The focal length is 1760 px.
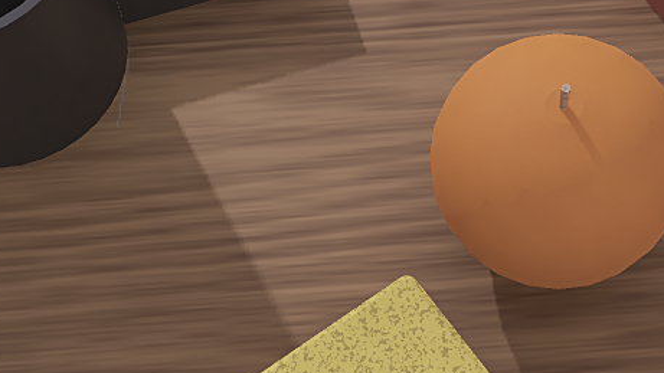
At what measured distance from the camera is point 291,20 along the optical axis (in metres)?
0.557

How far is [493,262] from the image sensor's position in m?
0.482

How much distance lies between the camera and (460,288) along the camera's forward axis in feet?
1.687

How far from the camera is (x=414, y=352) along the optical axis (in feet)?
1.540

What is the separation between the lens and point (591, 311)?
20.02 inches

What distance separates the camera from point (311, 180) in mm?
532

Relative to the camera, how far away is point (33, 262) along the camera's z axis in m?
0.527
